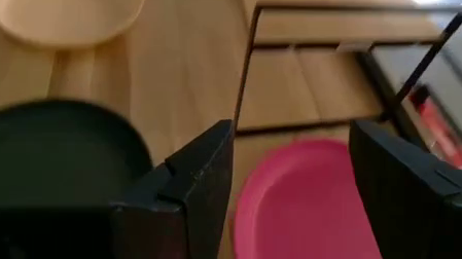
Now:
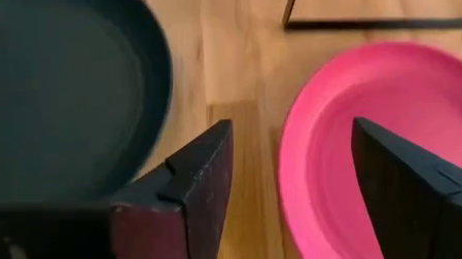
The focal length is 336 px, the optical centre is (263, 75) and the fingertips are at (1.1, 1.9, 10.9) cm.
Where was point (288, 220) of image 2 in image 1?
out of view
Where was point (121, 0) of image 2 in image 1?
[115, 126]
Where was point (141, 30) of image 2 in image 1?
[130, 147]
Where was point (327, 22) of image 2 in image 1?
[265, 127]
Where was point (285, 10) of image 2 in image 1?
[233, 121]
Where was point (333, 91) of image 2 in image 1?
[272, 179]
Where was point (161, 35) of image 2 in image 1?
[145, 149]
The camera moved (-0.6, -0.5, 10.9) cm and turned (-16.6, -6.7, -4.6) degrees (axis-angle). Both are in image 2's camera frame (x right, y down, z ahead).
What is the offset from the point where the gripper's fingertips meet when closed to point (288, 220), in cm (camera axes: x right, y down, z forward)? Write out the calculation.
Match in image 1: out of view, so can't triangulate
Depth ~ 20.3 cm
Right of the camera = (x - centre x) * depth / focal length = (288 - 263) * 20.3 / 336 = 1.5 cm
Down from the camera = (y - centre y) * depth / focal length = (220 - 75) * 20.3 / 336 = 8.8 cm
Offset = (right, down, depth) - fingertips = (1.5, 8.8, 20.3) - (1.1, 1.9, 10.9) = (0.4, 6.9, 9.4) cm
Between the fingers? no
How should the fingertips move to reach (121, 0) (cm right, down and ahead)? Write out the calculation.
Match in image 1: (115, 126)
Lens distortion: small
Corrected for the turn = (115, 126) rotated by (16.6, 6.7, 4.6) degrees = (160, 18)
Disparity in x = 160 - 121 = 39 px
Pixels from centre = 160 - 263 = -103 px
Depth = (focal length * move right - pixels from centre * move ahead) / disparity = (336 * (-0.6) - (-103) * 10.9) / 39 = (-201.6 - (-1122.7)) / 39 = 921.1 / 39 = 23.6 cm
Right of the camera = (x - centre x) * depth / focal length = (121 - 263) * 23.6 / 336 = -10.0 cm
Down from the camera = (y - centre y) * depth / focal length = (0 - 75) * 23.6 / 336 = -5.3 cm
Offset = (right, down, depth) - fingertips = (-10.0, -5.3, 23.6) - (1.1, 1.9, 10.9) = (-11.1, -7.2, 12.7) cm
Between the fingers? no
